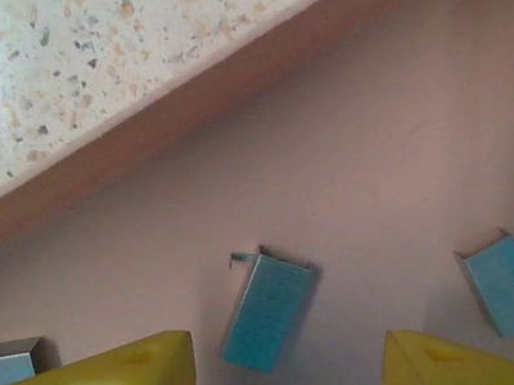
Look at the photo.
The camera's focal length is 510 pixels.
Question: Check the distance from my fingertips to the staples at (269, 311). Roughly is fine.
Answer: About 2 centimetres.

